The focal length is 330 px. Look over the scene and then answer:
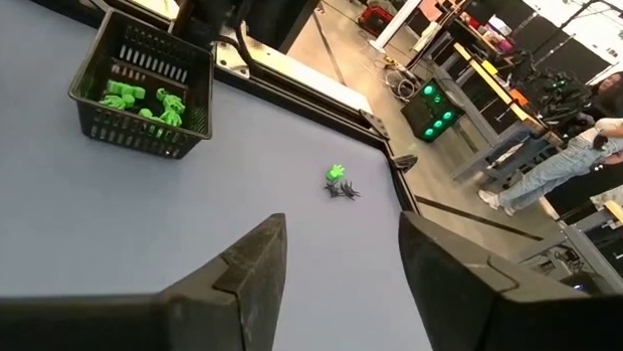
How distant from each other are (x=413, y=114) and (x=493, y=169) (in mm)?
1005

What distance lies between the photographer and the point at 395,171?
22.78 inches

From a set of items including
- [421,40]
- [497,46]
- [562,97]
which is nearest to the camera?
[562,97]

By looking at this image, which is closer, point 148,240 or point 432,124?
point 148,240

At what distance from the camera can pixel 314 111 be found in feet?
1.755

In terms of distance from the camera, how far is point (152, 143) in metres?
0.298

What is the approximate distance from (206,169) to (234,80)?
179 millimetres

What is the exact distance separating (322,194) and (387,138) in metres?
0.250

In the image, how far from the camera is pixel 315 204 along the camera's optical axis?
411 millimetres

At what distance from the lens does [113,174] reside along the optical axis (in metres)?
0.279

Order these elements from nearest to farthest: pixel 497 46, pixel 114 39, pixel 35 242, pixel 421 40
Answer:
pixel 35 242 < pixel 114 39 < pixel 497 46 < pixel 421 40

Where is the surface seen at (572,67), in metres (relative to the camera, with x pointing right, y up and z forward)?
(2.558, 1.054, 3.187)

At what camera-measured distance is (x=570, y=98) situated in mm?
2835

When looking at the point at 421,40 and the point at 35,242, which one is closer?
the point at 35,242

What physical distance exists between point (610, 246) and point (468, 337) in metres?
3.352

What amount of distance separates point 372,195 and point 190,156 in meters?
0.276

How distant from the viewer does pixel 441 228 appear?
0.089m

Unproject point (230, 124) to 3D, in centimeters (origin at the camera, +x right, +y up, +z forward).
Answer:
(-10.3, 6.5, 41.5)

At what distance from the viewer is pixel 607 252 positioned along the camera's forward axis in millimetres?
2500

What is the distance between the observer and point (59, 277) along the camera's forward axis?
211mm

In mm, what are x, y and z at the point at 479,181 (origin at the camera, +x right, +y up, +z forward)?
(1843, -66, 3576)

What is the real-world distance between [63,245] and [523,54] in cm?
400.3
